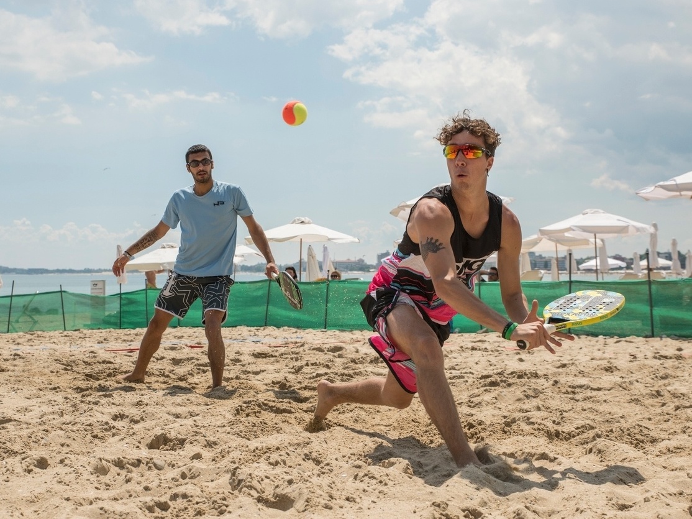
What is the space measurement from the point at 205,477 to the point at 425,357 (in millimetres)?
1118

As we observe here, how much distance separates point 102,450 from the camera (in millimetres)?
3072

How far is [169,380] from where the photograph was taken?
5316 millimetres

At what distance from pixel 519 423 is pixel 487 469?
0.98 meters

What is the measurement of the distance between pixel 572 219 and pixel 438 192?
1464 centimetres

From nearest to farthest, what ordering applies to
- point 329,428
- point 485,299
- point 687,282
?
point 329,428 < point 687,282 < point 485,299

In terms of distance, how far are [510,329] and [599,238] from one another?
18.3 meters

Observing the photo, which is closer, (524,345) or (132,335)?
(524,345)

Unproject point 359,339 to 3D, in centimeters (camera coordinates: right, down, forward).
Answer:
(19, 115, 906)

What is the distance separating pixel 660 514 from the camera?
2.23 metres

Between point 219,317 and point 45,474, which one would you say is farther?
point 219,317

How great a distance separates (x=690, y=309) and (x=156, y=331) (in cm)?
798

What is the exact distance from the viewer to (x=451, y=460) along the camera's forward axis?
297 centimetres

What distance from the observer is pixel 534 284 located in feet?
36.2

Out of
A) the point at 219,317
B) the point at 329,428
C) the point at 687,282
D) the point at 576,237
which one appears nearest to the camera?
the point at 329,428

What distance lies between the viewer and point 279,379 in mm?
5246

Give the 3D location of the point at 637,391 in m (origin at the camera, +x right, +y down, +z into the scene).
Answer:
(2.11, 0.95, 4.59)

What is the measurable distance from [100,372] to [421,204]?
371 cm

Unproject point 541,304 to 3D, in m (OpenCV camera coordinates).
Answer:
(3.35, 0.78, 10.84)

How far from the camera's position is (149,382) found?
16.9ft

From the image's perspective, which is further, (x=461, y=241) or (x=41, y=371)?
(x=41, y=371)

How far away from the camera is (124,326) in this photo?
12617 millimetres

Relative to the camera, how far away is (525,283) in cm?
1099
